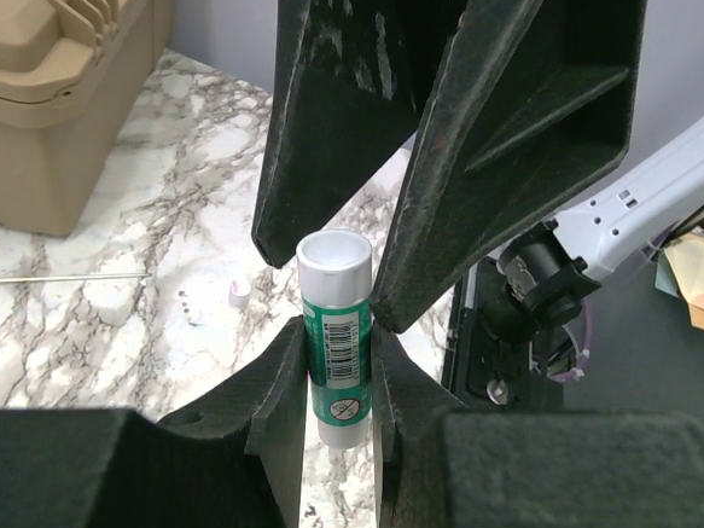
Question: Depth to the surface at column 195, row 44, please. Give it in centimeters. Digits only.
Answer: 71.8

Question: I need to know: is the surface at column 571, row 227 nearer the camera than the surface at column 586, row 386 is?
Answer: yes

Question: Checking: how far is the surface at column 80, row 245 from my camera right now, in centimeters? Digits only.
Answer: 46.1

Question: Looking at this photo, is the surface at column 50, row 170 farther from the camera than the surface at column 281, row 361?
Answer: yes

Question: How far does the camera sit from the surface at column 180, row 56, in centimeters? Digits only.
Answer: 69.5

Question: Please estimate how far the surface at column 195, row 44 lies from the surface at column 571, row 227. Give it in centimeters. Digits only.
Answer: 60.4

Question: how far apart the surface at column 281, row 361 and the surface at column 80, row 245
Give it in centimeters. Digits only.
Answer: 43.4

Question: What's the spatial distance between the surface at column 50, row 170 and the surface at column 586, row 386, in centimeters? Digits only.
Answer: 57.7

